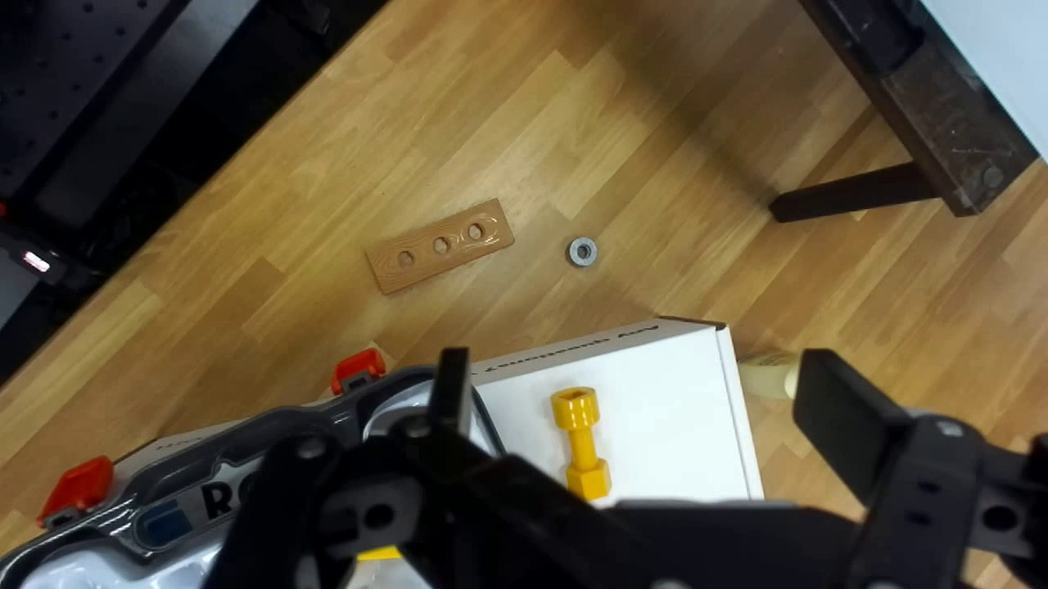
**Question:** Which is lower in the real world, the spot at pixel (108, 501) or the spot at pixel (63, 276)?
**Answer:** The spot at pixel (63, 276).

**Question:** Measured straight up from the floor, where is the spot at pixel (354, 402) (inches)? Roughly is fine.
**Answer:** 6 inches.

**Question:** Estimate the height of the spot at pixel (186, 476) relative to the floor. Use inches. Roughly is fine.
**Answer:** 6 inches.

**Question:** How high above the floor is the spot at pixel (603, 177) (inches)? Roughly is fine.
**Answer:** 0 inches.

